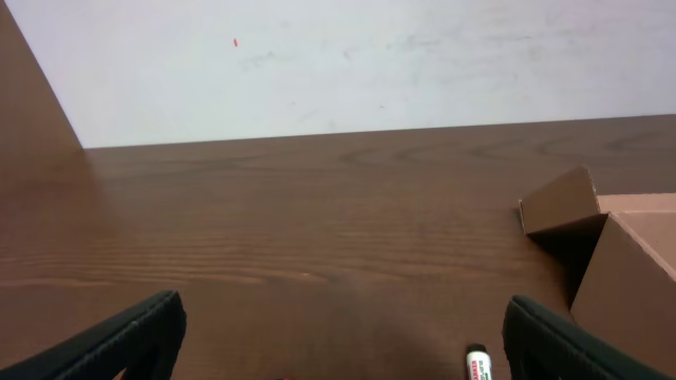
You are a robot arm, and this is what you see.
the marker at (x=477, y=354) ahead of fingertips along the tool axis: 9.4 centimeters.
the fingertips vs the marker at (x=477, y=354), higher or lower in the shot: Higher.
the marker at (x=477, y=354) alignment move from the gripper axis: 9.7 centimeters to the right / 13.7 centimeters down.
